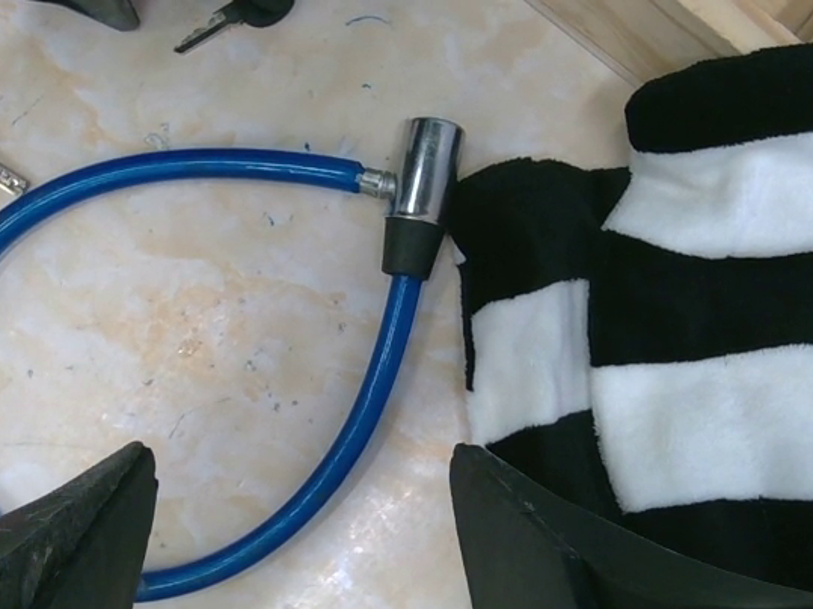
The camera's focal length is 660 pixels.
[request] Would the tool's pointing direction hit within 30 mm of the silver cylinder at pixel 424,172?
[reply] no
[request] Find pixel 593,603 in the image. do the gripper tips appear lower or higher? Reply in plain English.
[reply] The gripper tips are higher in the image.
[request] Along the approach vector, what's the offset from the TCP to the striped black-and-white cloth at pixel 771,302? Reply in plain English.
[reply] Roughly 93 mm ahead of the tips.
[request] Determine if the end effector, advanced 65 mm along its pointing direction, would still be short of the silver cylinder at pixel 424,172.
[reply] yes
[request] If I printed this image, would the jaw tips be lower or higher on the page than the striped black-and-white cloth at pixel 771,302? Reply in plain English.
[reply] The jaw tips are lower in the image.
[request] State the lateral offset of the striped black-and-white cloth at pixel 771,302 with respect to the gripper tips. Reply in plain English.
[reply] That's 171 mm right.
